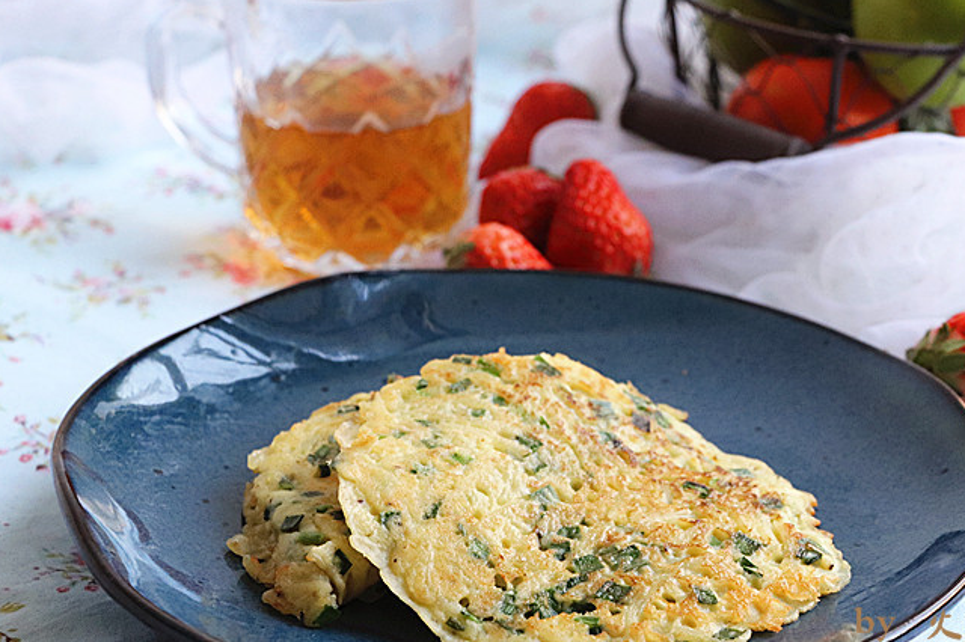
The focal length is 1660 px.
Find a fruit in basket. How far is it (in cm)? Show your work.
Location: (810, 97)
Edge pixels: (735, 91), (893, 106)
Apparent size = sqrt((893 - 735)^2 + (106 - 91)^2) = 159 px
Physical size ≈ 5.4 cm
Distance from the camera = focal length * physical size / apparent size = 1660 * 5.4 / 159 = 56.4 cm
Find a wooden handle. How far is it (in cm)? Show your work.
Location: (704, 130)
Edge pixels: (620, 112), (811, 149)
Apparent size = sqrt((811 - 620)^2 + (149 - 112)^2) = 195 px
Physical size ≈ 6.7 cm
Distance from the camera = focal length * physical size / apparent size = 1660 * 6.7 / 195 = 57.0 cm
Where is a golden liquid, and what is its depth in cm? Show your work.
Location: (353, 158)
Edge pixels: (248, 165), (468, 152)
Apparent size = sqrt((468 - 248)^2 + (165 - 152)^2) = 220 px
Physical size ≈ 7.1 cm
Distance from the camera = focal length * physical size / apparent size = 1660 * 7.1 / 220 = 53.6 cm
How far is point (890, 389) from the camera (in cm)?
45.6
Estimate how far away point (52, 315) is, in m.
0.523
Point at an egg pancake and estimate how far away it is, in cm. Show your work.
Location: (300, 522)
Edge pixels: (300, 422), (306, 624)
Apparent size = sqrt((306 - 300)^2 + (624 - 422)^2) = 202 px
Physical size ≈ 4.8 cm
Distance from the camera = focal length * physical size / apparent size = 1660 * 4.8 / 202 = 39.4 cm
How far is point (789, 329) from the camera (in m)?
0.480
